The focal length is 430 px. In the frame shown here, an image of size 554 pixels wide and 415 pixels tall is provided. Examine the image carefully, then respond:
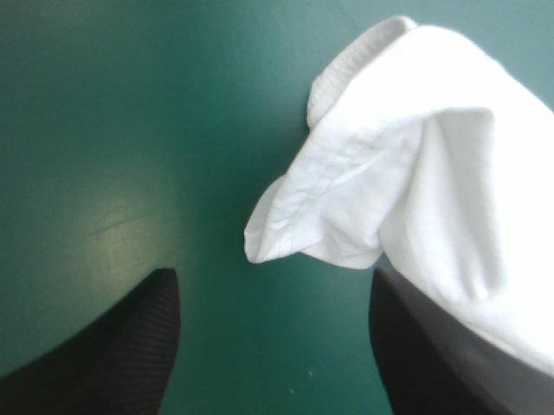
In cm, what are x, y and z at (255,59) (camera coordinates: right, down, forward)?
(-0.9, -6.1, 20.6)

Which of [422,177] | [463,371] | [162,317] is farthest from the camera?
[422,177]

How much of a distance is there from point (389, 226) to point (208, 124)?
0.328 feet

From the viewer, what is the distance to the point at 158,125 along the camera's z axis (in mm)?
210

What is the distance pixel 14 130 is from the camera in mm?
213

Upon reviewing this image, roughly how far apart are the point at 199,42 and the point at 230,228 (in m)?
0.092

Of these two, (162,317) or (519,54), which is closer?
(162,317)

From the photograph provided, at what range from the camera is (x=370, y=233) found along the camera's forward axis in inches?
7.94

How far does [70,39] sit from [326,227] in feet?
0.503

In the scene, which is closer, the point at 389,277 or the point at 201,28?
the point at 389,277

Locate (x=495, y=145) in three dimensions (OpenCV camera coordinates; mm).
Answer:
(94, -17, 184)

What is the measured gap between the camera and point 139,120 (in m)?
0.210

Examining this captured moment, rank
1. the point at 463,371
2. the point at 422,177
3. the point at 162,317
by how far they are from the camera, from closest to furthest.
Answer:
the point at 463,371 → the point at 162,317 → the point at 422,177

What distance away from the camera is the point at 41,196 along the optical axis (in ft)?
0.706

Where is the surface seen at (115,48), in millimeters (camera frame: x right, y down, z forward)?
(-76, -67, 209)

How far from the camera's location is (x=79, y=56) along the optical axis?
8.23 inches

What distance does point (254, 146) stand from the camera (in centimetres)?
20.9

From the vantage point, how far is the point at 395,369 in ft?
0.327

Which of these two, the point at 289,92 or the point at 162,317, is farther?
the point at 289,92

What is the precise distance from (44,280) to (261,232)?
0.113 metres

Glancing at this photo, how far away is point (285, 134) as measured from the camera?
20.8 cm

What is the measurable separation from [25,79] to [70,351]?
0.584ft

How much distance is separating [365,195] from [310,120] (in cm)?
4.4
